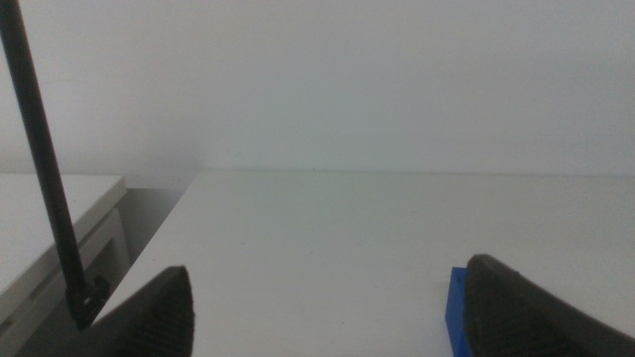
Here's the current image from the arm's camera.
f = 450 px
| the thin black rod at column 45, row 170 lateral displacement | 256 mm left |
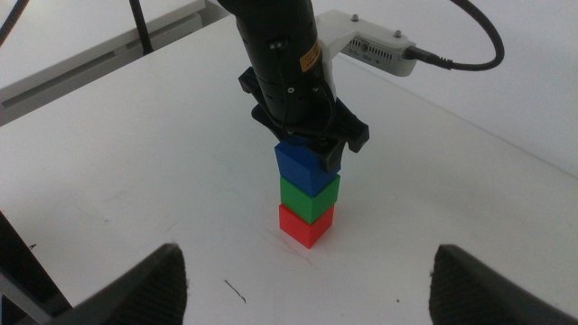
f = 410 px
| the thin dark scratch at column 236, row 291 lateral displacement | 70 mm left |
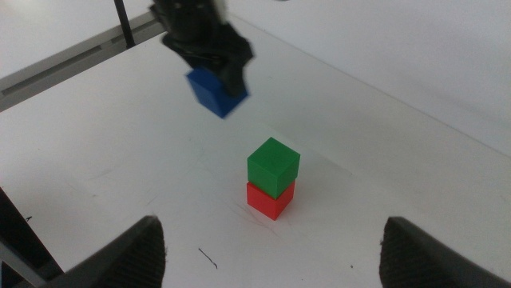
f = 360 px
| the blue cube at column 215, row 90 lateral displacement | 52 mm left |
